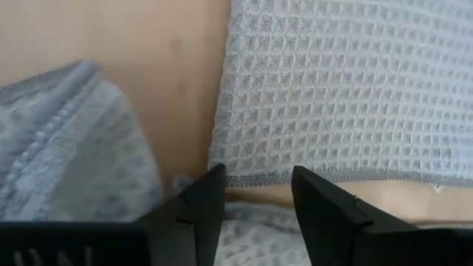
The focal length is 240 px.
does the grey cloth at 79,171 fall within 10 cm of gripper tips yes
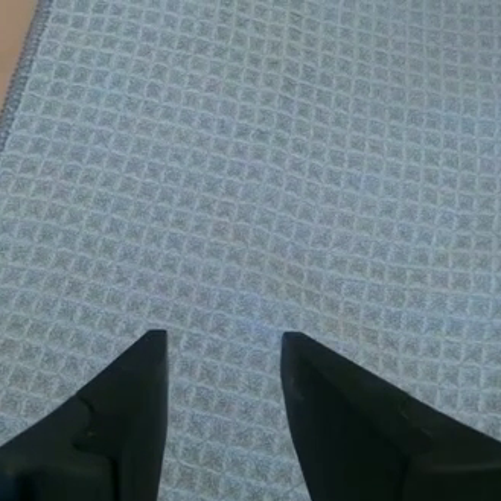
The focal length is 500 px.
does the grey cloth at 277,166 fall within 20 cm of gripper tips yes
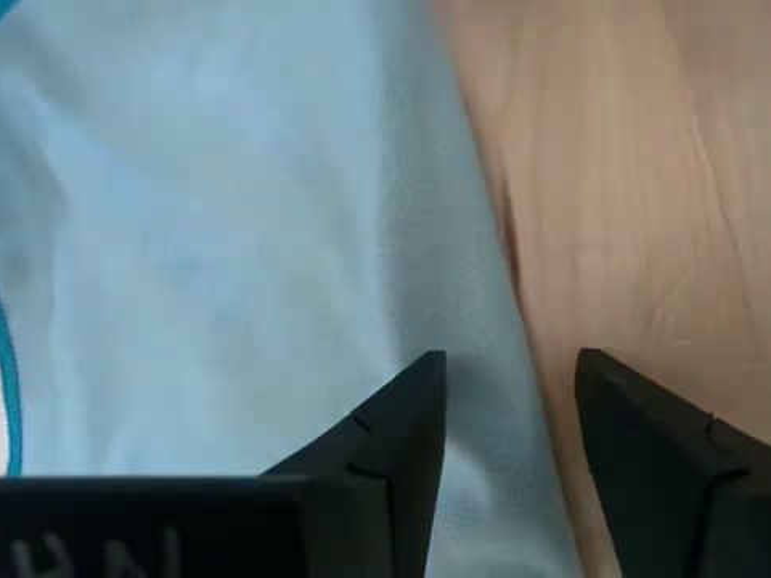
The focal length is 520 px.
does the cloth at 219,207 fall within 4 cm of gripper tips no
